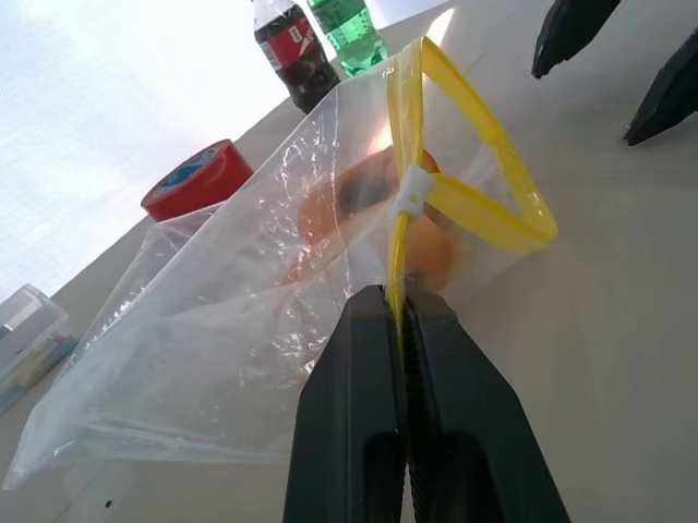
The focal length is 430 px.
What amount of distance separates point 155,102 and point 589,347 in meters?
0.81

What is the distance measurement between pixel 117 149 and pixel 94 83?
107mm

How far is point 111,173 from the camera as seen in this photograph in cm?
73.6

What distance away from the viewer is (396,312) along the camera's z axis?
0.08 m

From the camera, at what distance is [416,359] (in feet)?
0.23

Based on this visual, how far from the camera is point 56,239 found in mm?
700

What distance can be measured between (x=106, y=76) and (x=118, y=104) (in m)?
0.04

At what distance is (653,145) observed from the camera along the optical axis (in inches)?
7.28

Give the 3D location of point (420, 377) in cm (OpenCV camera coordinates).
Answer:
(1.1, 1.8, 6.8)

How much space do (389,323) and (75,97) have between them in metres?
0.79

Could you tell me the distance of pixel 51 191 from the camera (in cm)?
68.3

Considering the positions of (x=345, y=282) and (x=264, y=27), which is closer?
(x=345, y=282)

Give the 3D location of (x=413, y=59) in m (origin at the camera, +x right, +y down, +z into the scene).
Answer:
(0.018, -0.056, 0.116)

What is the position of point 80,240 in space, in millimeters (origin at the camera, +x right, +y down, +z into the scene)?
(-454, -42, 722)

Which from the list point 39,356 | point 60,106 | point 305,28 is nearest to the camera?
point 39,356

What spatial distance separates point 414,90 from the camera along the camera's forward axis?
0.11 m

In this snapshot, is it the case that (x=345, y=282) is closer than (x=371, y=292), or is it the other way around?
(x=371, y=292)

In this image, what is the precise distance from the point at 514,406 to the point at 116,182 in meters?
0.82

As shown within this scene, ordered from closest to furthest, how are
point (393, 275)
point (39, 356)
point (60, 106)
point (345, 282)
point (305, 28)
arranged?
point (393, 275) < point (345, 282) < point (39, 356) < point (305, 28) < point (60, 106)

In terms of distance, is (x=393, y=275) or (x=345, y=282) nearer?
(x=393, y=275)

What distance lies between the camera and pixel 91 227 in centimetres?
72.9

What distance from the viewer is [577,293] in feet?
0.49

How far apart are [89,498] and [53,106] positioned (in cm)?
66.7
